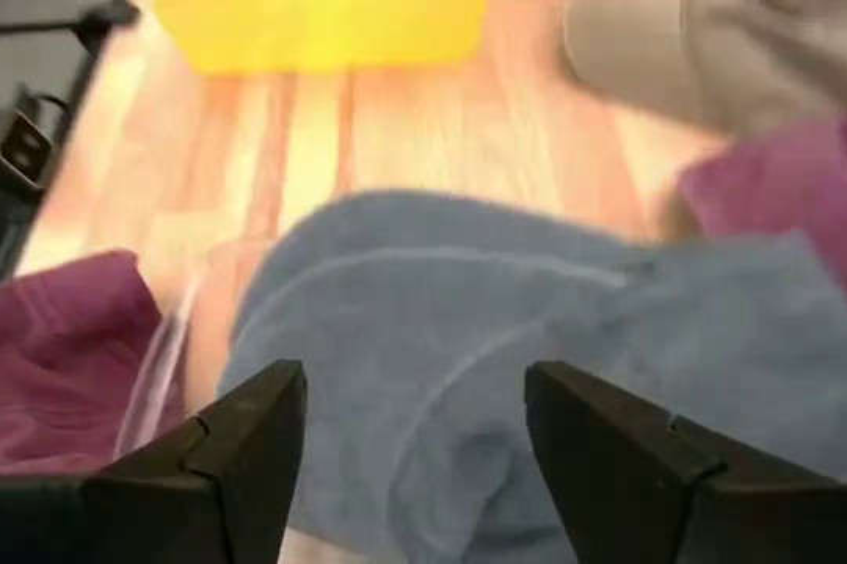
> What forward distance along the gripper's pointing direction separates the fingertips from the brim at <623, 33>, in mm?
288 mm
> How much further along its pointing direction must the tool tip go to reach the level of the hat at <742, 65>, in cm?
24.6 cm
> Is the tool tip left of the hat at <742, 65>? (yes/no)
yes
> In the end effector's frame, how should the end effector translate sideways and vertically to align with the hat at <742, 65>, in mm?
right: 224 mm, up: 74 mm
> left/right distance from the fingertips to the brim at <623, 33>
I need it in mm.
right: 166 mm
